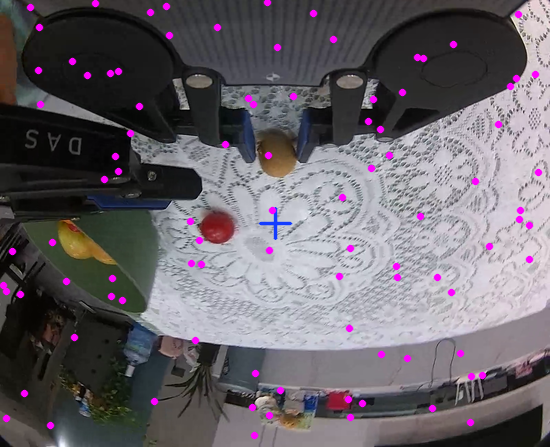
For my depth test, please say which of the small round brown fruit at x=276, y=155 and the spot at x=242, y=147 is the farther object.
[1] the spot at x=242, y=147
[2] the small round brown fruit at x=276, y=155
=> 2
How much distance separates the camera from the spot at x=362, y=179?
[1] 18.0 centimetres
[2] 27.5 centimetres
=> 1
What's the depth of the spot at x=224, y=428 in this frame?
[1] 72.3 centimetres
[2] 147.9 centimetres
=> 2
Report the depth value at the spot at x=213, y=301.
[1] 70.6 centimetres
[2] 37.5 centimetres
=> 2
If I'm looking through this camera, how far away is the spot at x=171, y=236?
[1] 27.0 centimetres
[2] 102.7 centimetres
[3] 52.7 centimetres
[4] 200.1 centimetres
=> 1
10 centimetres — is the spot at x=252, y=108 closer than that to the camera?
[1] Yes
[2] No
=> 2
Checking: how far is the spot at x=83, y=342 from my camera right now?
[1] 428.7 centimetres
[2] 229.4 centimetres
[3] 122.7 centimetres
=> 2
